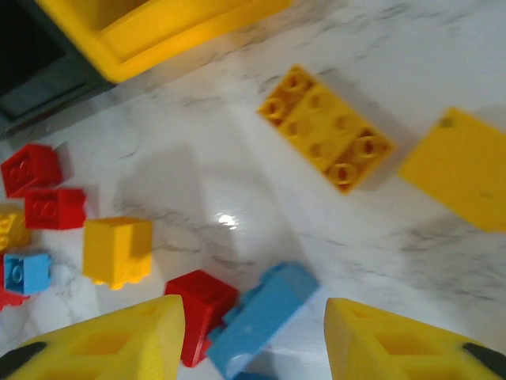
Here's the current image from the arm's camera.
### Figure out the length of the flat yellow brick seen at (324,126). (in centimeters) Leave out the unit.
6.2

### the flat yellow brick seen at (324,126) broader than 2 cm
Yes

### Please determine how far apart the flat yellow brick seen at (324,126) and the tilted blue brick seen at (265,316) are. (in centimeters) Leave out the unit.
9.4

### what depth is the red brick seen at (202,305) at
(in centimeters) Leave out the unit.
16.4

